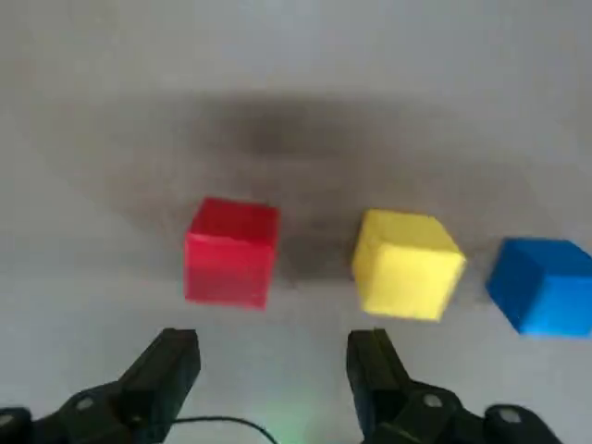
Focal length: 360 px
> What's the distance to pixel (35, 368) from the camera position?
approx. 30.6 cm
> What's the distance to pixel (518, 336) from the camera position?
approx. 30.2 cm
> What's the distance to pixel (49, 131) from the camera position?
approx. 21.1 cm
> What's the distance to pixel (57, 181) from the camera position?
approx. 22.6 cm
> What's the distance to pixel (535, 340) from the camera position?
approx. 30.6 cm
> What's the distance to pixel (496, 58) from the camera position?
approx. 19.8 cm
